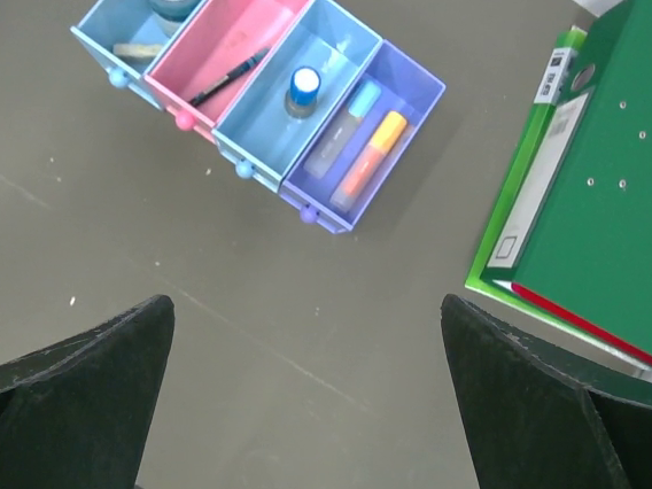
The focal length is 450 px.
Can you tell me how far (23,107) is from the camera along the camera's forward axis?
17.51 inches

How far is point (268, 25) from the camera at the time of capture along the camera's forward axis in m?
0.47

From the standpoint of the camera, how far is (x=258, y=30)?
0.47 m

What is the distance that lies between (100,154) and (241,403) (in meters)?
0.29

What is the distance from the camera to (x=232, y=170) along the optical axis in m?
0.47

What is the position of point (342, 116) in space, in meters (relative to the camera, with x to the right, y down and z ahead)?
(0.017, -0.131, 0.462)

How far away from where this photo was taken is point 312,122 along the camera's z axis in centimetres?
47.5

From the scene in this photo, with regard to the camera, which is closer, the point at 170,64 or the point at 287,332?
the point at 170,64

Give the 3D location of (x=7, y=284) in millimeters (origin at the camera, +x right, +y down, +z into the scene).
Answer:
(-315, 39, 434)

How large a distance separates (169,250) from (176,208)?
44 mm

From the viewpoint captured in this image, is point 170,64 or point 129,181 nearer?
point 170,64

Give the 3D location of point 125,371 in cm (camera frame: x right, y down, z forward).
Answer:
(-4.9, 3.1, 10.9)

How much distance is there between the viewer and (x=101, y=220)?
44.8cm

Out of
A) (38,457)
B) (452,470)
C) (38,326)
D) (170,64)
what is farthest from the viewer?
(452,470)

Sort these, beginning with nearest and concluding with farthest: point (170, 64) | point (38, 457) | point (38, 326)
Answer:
point (38, 457)
point (170, 64)
point (38, 326)

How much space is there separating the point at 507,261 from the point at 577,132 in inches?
5.41

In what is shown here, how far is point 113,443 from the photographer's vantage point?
0.10 m

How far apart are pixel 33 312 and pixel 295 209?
0.28m

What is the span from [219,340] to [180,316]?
4.6 cm

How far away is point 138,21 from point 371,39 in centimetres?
23.6

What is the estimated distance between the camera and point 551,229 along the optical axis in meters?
0.41

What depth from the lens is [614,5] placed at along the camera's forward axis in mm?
505
